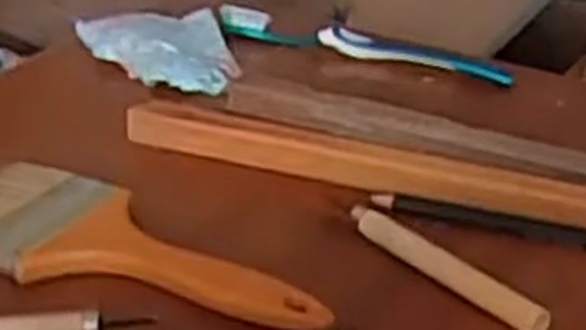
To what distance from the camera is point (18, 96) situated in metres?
0.642

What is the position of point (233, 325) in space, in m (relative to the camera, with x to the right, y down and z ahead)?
(-0.023, 0.063, 0.444)

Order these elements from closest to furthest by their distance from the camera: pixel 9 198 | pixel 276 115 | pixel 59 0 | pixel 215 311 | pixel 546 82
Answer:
pixel 215 311, pixel 9 198, pixel 276 115, pixel 546 82, pixel 59 0

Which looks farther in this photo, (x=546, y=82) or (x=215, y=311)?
(x=546, y=82)

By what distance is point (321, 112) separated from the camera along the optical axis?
1.858ft

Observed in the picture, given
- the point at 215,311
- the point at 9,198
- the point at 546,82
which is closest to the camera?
the point at 215,311

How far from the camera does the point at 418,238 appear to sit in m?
0.480

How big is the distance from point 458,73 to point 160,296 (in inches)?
10.16

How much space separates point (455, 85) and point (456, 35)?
1.021 m

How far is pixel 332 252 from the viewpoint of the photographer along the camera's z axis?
48.8cm

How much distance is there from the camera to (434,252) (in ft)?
1.552

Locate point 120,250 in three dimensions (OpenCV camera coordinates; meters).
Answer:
(-0.072, 0.036, 0.475)

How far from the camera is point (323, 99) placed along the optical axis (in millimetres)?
569

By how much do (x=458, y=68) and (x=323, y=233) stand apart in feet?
0.602

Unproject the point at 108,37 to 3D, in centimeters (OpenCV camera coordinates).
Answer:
(-11.0, -7.6, 67.5)

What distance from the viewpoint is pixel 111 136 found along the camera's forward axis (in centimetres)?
58.8

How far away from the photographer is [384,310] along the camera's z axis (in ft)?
1.483

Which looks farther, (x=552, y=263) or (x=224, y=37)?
(x=224, y=37)

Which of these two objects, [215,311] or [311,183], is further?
[311,183]

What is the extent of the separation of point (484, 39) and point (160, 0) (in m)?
0.639

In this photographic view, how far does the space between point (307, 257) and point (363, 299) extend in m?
0.039

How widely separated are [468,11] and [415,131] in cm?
111.4

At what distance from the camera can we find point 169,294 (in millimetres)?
461
